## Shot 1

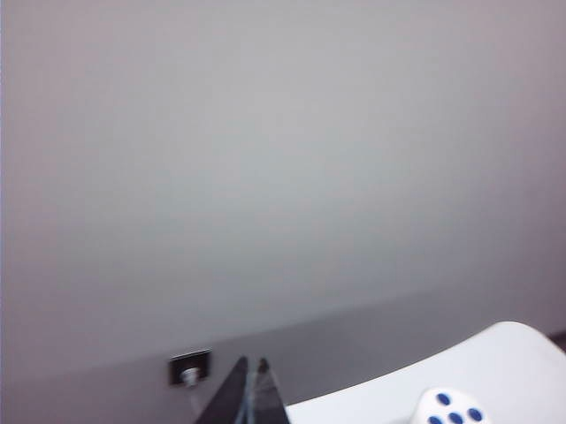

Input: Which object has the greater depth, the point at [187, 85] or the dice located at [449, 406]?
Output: point at [187, 85]
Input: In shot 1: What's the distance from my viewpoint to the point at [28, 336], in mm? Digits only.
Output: 712
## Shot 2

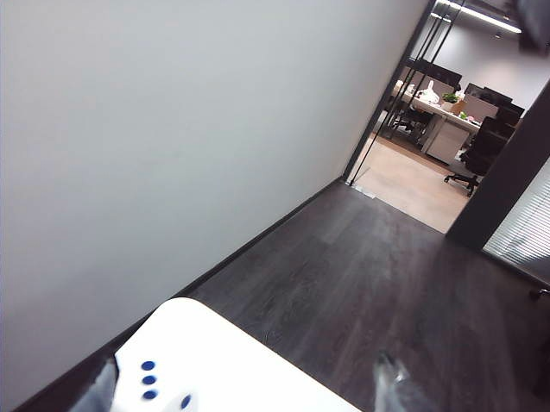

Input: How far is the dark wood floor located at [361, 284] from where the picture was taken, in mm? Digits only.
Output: 2254
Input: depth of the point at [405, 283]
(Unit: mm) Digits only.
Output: 2452
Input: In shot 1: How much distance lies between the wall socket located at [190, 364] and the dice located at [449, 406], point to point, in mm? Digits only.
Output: 622
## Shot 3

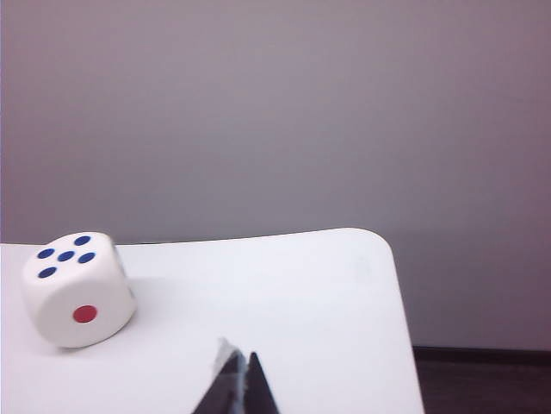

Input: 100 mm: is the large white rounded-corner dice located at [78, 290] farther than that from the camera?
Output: Yes
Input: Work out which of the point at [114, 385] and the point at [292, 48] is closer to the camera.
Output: point at [114, 385]
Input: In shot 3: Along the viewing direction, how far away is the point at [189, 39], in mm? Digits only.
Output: 706
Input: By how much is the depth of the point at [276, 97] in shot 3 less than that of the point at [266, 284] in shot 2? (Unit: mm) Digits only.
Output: 1185
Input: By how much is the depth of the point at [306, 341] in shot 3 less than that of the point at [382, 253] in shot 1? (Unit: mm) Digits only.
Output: 605
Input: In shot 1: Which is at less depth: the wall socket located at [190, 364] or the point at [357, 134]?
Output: point at [357, 134]
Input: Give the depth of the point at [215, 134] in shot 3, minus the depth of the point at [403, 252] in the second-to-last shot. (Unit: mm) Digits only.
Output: -2041
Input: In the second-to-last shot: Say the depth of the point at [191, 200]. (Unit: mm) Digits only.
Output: 1283
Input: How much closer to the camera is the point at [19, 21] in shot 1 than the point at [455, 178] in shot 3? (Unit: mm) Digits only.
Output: 297
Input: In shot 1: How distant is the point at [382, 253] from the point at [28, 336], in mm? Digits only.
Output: 739
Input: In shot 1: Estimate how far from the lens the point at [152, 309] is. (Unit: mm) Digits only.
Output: 787
